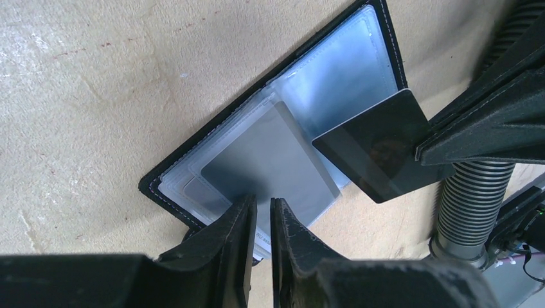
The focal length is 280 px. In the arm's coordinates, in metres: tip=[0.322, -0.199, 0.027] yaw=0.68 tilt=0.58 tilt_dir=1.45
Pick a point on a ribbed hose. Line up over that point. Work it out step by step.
Ribbed hose: at (473, 189)
Spot straight below the gripper: (257, 194)
Error right in the image ~ 0.196 m
Error up in the image ~ -0.043 m
Image right, in the arm's axes = (cos(yaw), sin(yaw)) = (cos(0.68), sin(0.68)) = (0.778, 0.629)
Image up, in the arm's axes = (-sin(yaw), cos(yaw)) = (-0.629, 0.778)
Move = error right * image right + error up * image up = 0.196 * (0.778, 0.629) + (-0.043) * (-0.629, 0.778) = (0.180, 0.090) m
Goal = tip + move = (0.322, -0.199) + (0.180, 0.090) = (0.502, -0.109) m
Distance to move = sqrt(0.180**2 + 0.090**2) = 0.201 m
Lined up before the move (within 0.02 m)? 0.201 >= 0.02, so no
